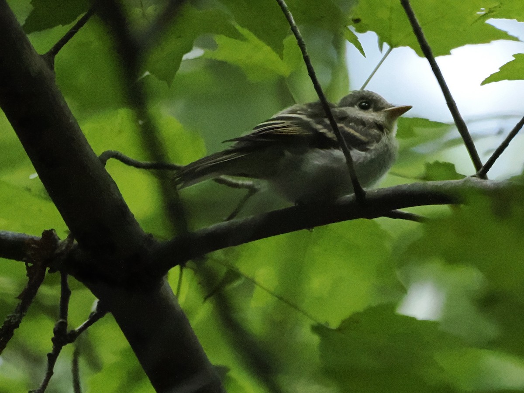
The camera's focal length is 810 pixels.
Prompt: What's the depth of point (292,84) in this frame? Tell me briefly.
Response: Estimated at 35.0 cm.

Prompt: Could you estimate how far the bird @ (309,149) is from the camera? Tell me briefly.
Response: Depth: 40.3 cm.

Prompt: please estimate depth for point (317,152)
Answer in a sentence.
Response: Its depth is about 40.1 cm.

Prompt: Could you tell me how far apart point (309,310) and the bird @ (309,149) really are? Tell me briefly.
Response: About 10.4 cm, straight-line.

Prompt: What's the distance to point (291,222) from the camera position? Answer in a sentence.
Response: The depth is 33.4 cm.

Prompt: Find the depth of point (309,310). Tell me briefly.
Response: About 32.5 cm from the camera.

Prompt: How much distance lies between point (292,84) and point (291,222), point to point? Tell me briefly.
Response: About 6.1 cm apart.

